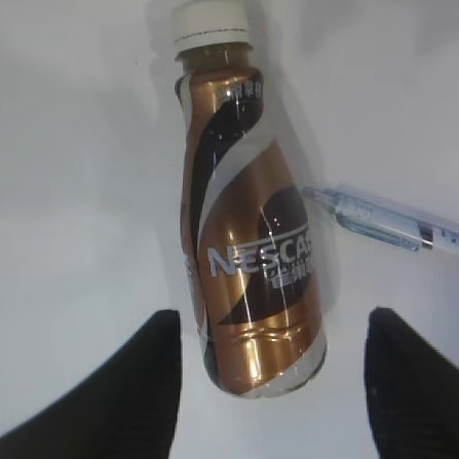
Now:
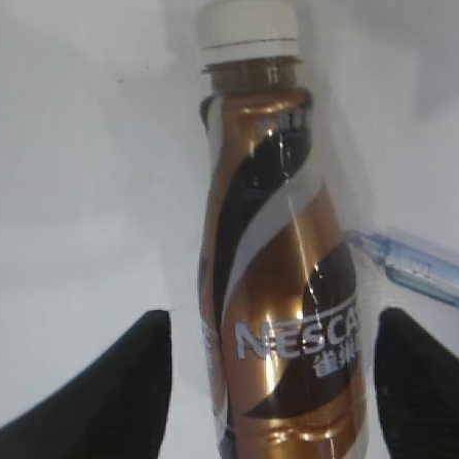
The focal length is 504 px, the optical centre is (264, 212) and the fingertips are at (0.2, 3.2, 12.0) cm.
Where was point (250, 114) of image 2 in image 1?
[212, 86]
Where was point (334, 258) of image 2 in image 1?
[284, 196]
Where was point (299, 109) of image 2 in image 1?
[249, 81]
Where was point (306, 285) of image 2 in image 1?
[260, 214]
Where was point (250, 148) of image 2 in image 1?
[213, 111]
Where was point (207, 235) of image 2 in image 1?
[185, 186]
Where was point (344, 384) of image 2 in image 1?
[298, 296]
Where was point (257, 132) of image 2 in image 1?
[218, 99]
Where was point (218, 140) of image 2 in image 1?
[189, 109]
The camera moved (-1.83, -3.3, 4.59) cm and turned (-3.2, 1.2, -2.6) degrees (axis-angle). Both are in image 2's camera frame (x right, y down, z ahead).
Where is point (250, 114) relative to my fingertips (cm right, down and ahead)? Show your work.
Match in image 1: (212, 86)
Lens distortion: small
Corrected for the turn = (212, 86) rotated by (3.2, -1.2, 2.6) degrees = (207, 53)
Parallax in y = 53 − 114 = -61 px
Pixels from centre = 53 − 212 = -159 px
Depth = (focal length × move down − pixels from centre × move ahead) ÷ parallax = (504 × (-3.3) − (-159) × 4.59) ÷ (-61) = (-1663.2 − (-729.81)) ÷ (-61) = -933.39 ÷ (-61) = 15.3 cm
Right of the camera = (x − centre x) × depth ÷ focal length = (250 − 264) × 15.3 ÷ 504 = -0.4 cm
Down from the camera = (y − centre y) × depth ÷ focal length = (114 − 212) × 15.3 ÷ 504 = -3.0 cm
From the fingertips = (right, down, depth) − fingertips = (-0.4, -3.0, 15.3) − (0.2, 3.2, 12.0) = (-0.6, -6.2, 3.3) cm
Would closing now pinch that exact spot? no
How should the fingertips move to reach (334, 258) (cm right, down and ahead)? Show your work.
Match in image 1: (284, 196)
Lens distortion: small
Corrected for the turn = (284, 196) rotated by (3.2, -1.2, 2.6) degrees = (275, 168)
Parallax in y = 168 − 258 = -90 px
Pixels from centre = 168 − 212 = -44 px
Depth = (focal length × move down − pixels from centre × move ahead) ÷ parallax = (504 × (-3.3) − (-44) × 4.59) ÷ (-90) = (-1663.2 − (-201.96)) ÷ (-90) = -1461.24 ÷ (-90) = 16.2 cm
Right of the camera = (x − centre x) × depth ÷ focal length = (334 − 264) × 16.2 ÷ 504 = 2.2 cm
Down from the camera = (y − centre y) × depth ÷ focal length = (258 − 212) × 16.2 ÷ 504 = 1.5 cm
From the fingertips = (right, down, depth) − fingertips = (2.2, 1.5, 16.2) − (0.2, 3.2, 12.0) = (2.0, -1.7, 4.2) cm
Would closing now pinch that exact spot? no
